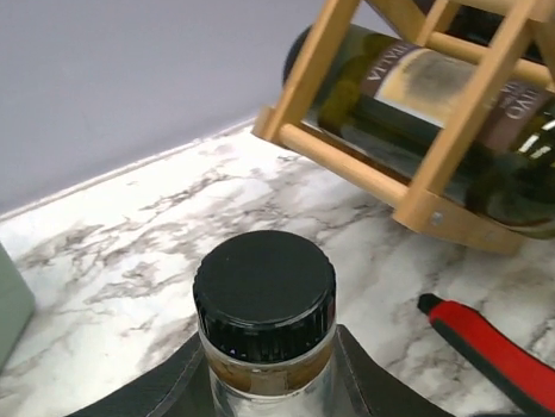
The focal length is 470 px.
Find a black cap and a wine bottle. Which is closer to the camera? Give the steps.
Black cap: pixel (264, 285), depth ≈ 9.5 cm
Wine bottle: pixel (540, 174), depth ≈ 23.6 cm
Compare the depths: 9.5 < 23.6
Answer: black cap
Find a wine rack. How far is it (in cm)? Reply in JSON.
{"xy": [540, 13], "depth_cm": 20.0}
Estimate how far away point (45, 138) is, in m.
0.498
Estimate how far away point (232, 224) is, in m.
0.472
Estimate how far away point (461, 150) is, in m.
0.231
